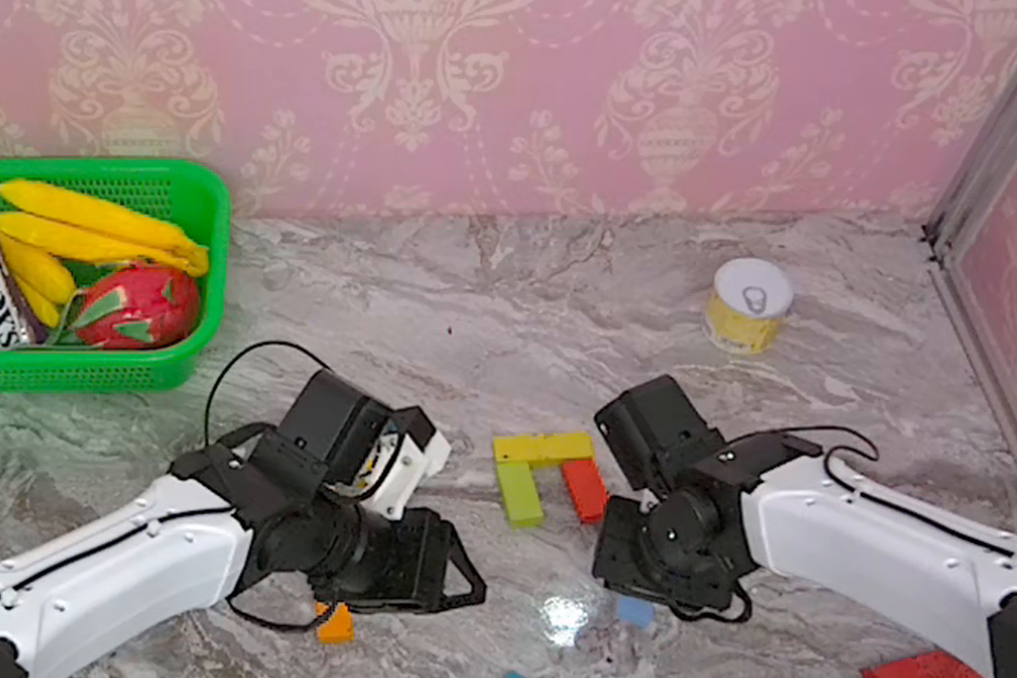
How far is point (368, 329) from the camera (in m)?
1.15
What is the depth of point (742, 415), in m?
1.08
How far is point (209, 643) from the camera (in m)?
0.94
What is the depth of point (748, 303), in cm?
109.2
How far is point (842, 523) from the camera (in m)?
0.60
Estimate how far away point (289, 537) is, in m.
0.66
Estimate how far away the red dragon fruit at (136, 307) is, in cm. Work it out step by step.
Edge pixels: (69, 307), (204, 307)
Actual size ≈ 12.6 cm
Apparent size = 204 - 69 = 135 px
Focal length ≈ 1130 px
Depth = focal length · actual size / apparent size = 1130 · 12.6 / 135 = 105.5 cm
